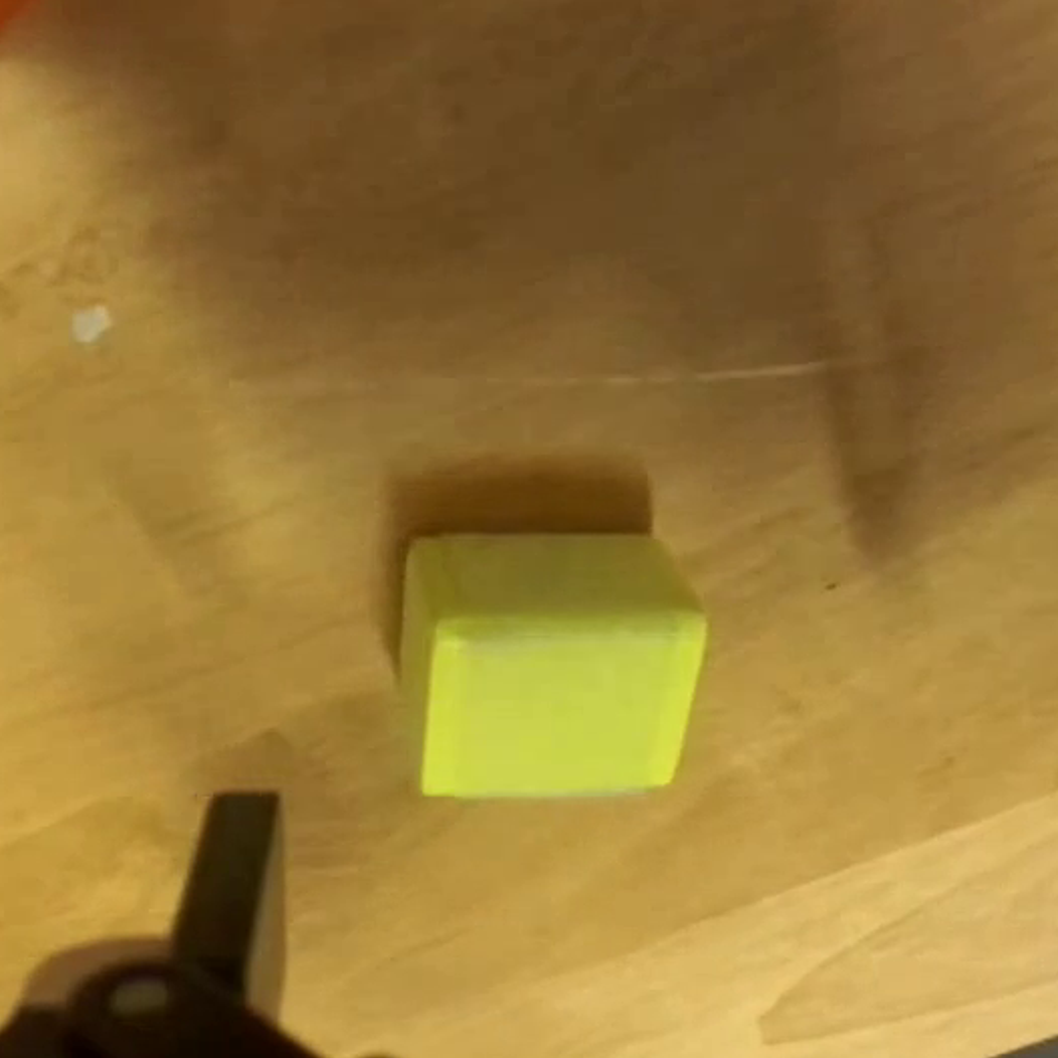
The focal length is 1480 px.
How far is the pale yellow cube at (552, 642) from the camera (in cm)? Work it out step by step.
Real span ~ 3.6 cm
Opposite edges: (552, 527), (552, 797)
Apparent span = 797 - 527 = 270 px
Distance from the camera = focal length * real span / apparent span = 1480 * 3.6 / 270 = 19.7 cm
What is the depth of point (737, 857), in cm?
24.6
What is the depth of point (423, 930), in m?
0.250
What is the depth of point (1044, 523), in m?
0.207
